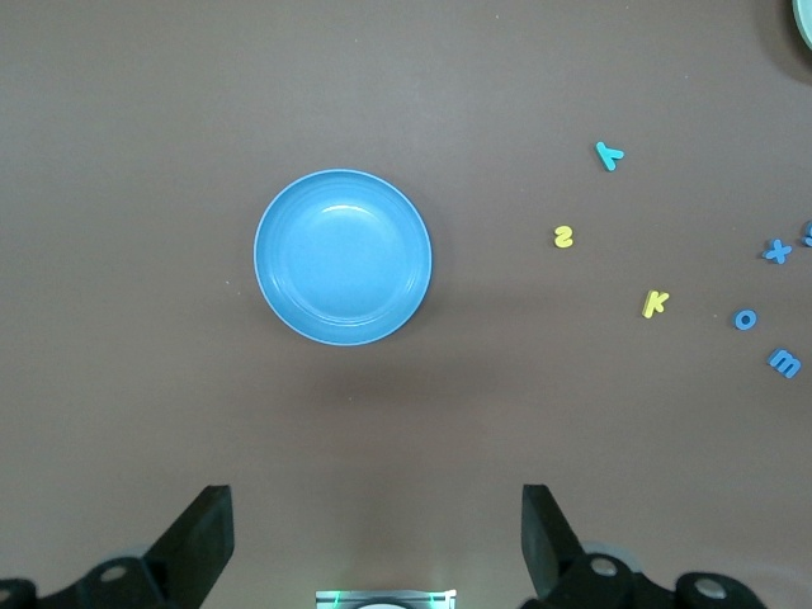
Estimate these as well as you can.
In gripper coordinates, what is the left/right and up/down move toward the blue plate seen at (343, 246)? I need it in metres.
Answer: The gripper should go 0.066 m left and 0.099 m up.
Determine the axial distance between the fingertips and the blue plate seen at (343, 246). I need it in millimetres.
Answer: Approx. 407 mm.
